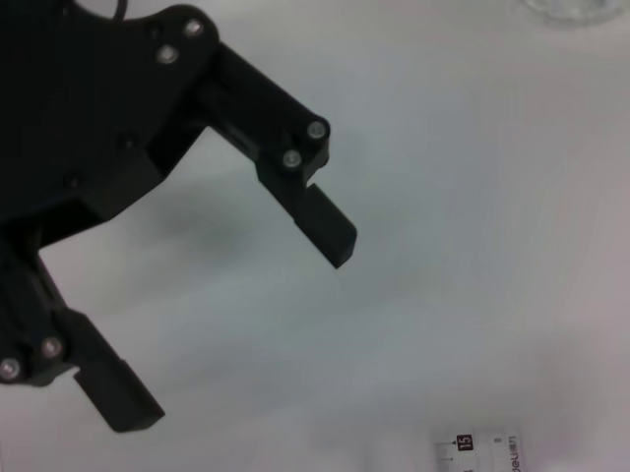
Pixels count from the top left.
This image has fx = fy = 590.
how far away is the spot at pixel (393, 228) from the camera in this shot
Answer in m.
0.238 m.
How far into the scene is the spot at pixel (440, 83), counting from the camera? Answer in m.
0.256 m.
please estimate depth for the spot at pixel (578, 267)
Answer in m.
0.225 m.
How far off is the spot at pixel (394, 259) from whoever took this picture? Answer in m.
0.234 m.
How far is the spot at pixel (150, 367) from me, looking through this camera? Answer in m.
0.233 m.
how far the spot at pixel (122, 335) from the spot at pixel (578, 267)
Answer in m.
0.178 m.
